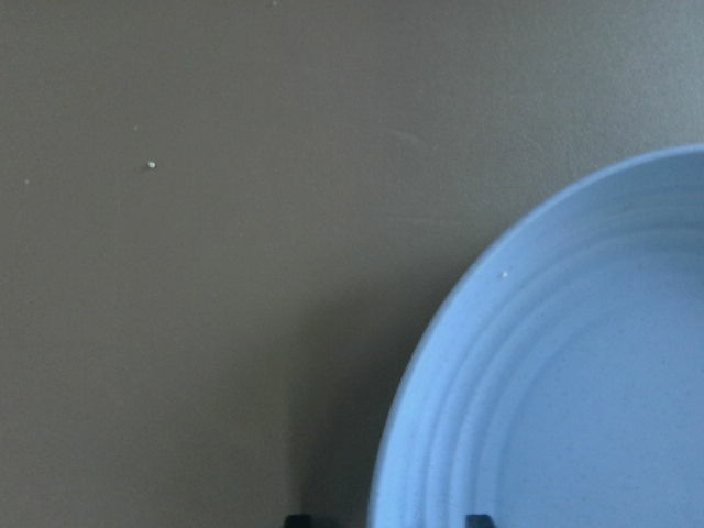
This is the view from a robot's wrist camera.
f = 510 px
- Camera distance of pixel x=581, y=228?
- 0.158 m.
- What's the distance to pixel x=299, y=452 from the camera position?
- Depth: 0.158 m.
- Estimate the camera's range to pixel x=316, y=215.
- Somewhere near 0.165 m.
